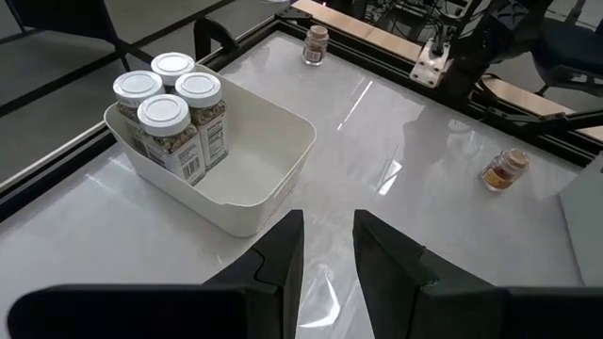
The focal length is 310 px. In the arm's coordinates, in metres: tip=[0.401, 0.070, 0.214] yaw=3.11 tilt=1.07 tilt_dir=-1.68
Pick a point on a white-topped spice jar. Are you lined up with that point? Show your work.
White-topped spice jar: at (137, 85)
Going straight down, the gripper lands: below the image
Error right in the image ~ -0.156 m
Error up in the image ~ 0.191 m
Image right, in the arm's axes = (cos(yaw), sin(yaw)) = (cos(3.11), sin(3.11)) = (-1.000, 0.032)
Image up, in the arm's axes = (-sin(yaw), cos(yaw)) = (-0.032, -1.000)
Move = error right * image right + error up * image up = -0.156 * (-1.000, 0.032) + 0.191 * (-0.032, -1.000) = (0.150, -0.196) m
Target = tip + move = (0.401, 0.070) + (0.150, -0.196) = (0.551, -0.126) m
Distance to move = sqrt(0.150**2 + (-0.196)**2) = 0.247 m
Lined up (within 0.02 m)? 0.247 >= 0.02, so no
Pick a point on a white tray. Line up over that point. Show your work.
White tray: at (243, 187)
Going straight down, the gripper lands: below the image
Error right in the image ~ -0.053 m
Error up in the image ~ 0.166 m
Image right, in the arm's axes = (cos(yaw), sin(yaw)) = (cos(3.11), sin(3.11)) = (-1.000, 0.032)
Image up, in the arm's axes = (-sin(yaw), cos(yaw)) = (-0.032, -1.000)
Move = error right * image right + error up * image up = -0.053 * (-1.000, 0.032) + 0.166 * (-0.032, -1.000) = (0.048, -0.168) m
Target = tip + move = (0.401, 0.070) + (0.048, -0.168) = (0.449, -0.098) m
Distance to move = sqrt(0.048**2 + (-0.168)**2) = 0.175 m
Lined up to begin with (within 0.02 m)? 0.175 >= 0.02, so no
